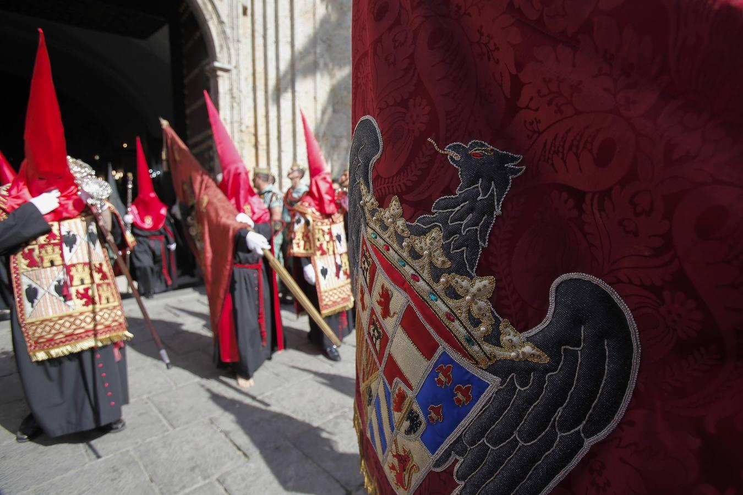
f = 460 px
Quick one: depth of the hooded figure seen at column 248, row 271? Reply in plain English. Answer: The hooded figure seen at column 248, row 271 has a depth from the camera of 3.48 m.
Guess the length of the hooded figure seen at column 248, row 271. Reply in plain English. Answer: A ruler laid along the hooded figure seen at column 248, row 271 would read about 2.20 m.
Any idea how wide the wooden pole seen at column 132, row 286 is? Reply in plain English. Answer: The real-world width of the wooden pole seen at column 132, row 286 is close to 0.03 m.
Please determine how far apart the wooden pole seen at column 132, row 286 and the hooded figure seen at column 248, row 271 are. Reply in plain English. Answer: The distance of the wooden pole seen at column 132, row 286 from the hooded figure seen at column 248, row 271 is about 0.79 m.
